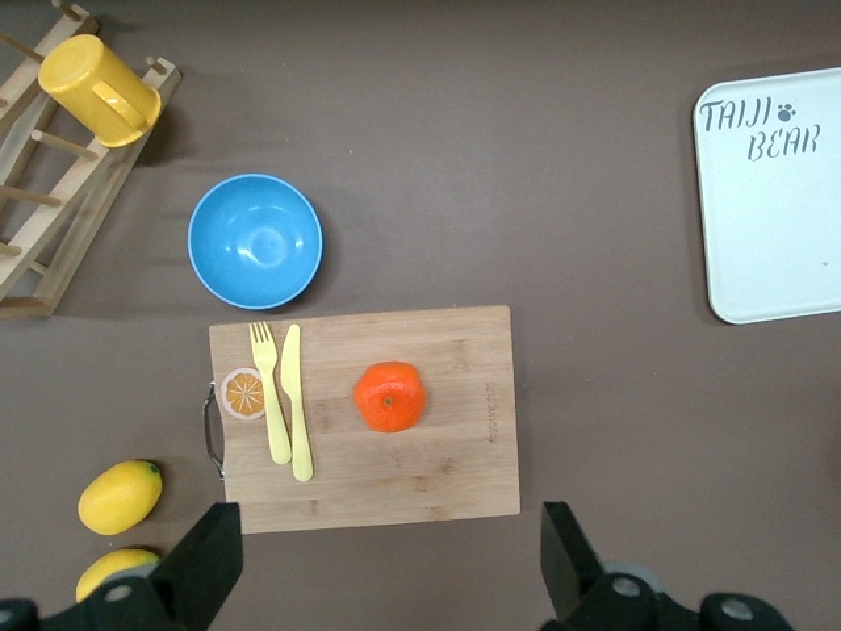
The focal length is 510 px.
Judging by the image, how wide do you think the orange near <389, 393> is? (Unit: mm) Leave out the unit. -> 67
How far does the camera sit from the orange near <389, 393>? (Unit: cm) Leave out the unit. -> 50.0
